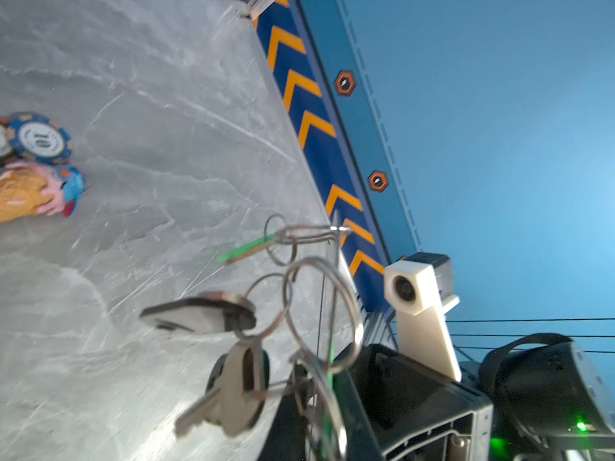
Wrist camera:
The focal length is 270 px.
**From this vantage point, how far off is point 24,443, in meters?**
Roughly 0.210 m.

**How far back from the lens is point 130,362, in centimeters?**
Maybe 26.7 cm.

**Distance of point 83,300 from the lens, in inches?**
About 9.8 in from the camera.

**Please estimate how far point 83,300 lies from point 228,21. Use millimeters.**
About 437 mm, straight-line.

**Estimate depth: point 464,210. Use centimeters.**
Roughly 51.6 cm from the viewpoint.

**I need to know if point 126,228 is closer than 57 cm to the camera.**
Yes

